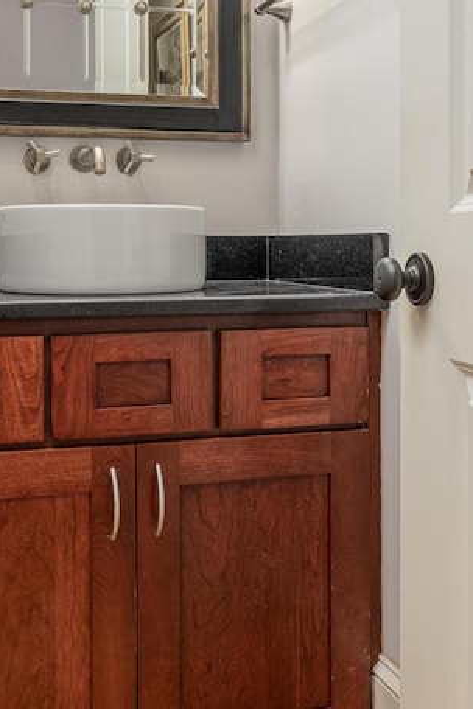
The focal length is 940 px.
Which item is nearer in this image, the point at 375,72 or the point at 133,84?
the point at 375,72

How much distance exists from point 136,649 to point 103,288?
562mm

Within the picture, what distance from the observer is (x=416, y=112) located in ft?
3.51

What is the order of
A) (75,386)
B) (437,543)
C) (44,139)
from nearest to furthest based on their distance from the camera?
1. (437,543)
2. (75,386)
3. (44,139)

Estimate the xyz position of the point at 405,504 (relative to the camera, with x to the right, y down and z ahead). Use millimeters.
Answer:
(200, 176, 1154)

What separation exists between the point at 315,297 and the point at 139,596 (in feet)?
1.78

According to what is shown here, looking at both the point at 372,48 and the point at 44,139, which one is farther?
the point at 44,139

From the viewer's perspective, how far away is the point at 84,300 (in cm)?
143

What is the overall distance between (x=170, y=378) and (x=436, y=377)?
53cm

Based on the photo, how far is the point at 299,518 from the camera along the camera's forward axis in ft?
5.16

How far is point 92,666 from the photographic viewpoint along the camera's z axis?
58.0 inches

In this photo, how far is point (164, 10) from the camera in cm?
195

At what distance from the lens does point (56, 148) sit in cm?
192

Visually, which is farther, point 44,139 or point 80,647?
point 44,139

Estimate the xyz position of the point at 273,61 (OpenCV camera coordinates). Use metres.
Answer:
(0.08, -0.66, 2.07)

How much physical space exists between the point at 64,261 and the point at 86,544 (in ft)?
1.45

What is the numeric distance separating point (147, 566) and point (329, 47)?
1018 mm

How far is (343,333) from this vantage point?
1.57 metres

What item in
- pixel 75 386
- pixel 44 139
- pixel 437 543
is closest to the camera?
pixel 437 543

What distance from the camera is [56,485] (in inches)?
56.5

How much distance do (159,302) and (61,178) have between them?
2.01 feet

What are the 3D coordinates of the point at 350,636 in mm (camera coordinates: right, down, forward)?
(186, 460, 1607)

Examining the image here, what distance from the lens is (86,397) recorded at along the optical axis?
4.73 feet
